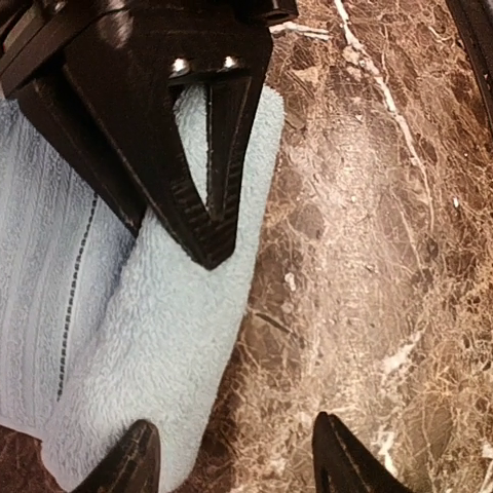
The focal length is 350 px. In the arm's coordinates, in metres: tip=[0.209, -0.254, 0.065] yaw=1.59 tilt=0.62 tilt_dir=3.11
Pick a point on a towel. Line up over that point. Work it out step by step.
Towel: at (71, 329)
Going straight down, the gripper lands at: (232, 396)
Gap right in the picture: about -0.067 m
Gap up in the picture: about 0.029 m
Picture right, in the arm's axes = (cos(yaw), sin(yaw)) = (cos(1.59), sin(1.59)) = (-0.019, 1.000)
Picture up, in the arm's axes = (-sin(yaw), cos(yaw)) = (-1.000, -0.019)
Move = gap right * picture right + gap up * picture up = -0.067 * (-0.019, 1.000) + 0.029 * (-1.000, -0.019) = (-0.028, -0.068) m
New position = tip + move = (0.209, -0.254) + (-0.028, -0.068) = (0.181, -0.322) m
Length of the move = sqrt((-0.028)^2 + (-0.068)^2) = 0.074 m
Lined up to begin with (within 0.02 m)? 0.074 >= 0.02, so no
